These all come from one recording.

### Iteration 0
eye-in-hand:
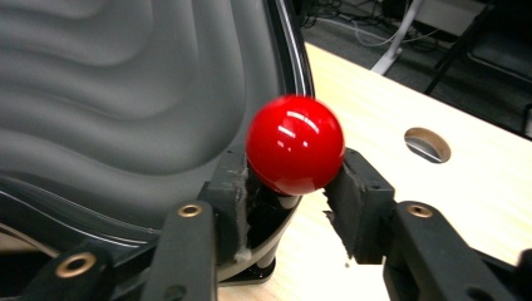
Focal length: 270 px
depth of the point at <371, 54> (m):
1.57

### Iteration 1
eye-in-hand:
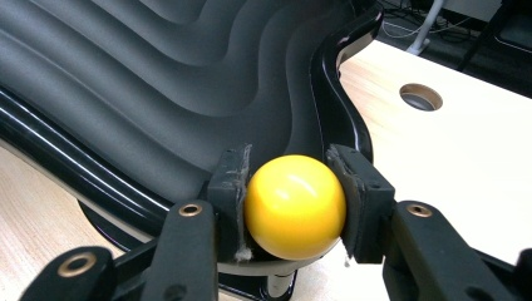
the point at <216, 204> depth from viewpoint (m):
0.08
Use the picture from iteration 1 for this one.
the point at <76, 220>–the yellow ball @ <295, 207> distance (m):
0.22

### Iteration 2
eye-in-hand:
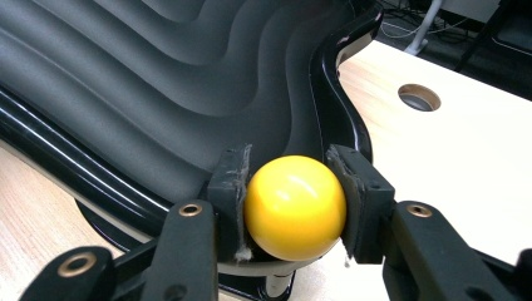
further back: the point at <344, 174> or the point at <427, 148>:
point at <427, 148>
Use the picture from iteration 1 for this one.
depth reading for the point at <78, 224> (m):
0.22
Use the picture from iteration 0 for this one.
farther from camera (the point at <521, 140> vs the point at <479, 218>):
point at <521, 140>
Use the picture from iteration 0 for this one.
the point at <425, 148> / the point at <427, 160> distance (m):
0.02
